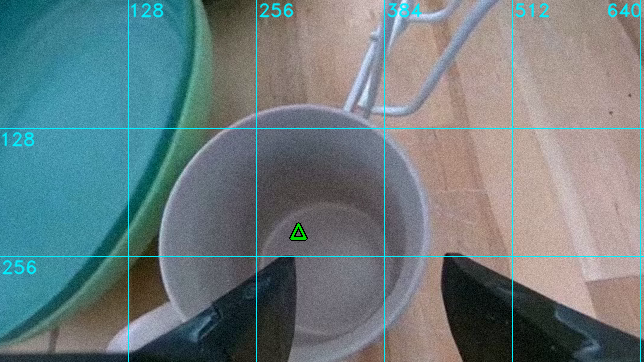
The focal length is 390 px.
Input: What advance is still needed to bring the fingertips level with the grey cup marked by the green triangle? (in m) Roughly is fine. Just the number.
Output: 0.13
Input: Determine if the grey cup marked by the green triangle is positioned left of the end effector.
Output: yes
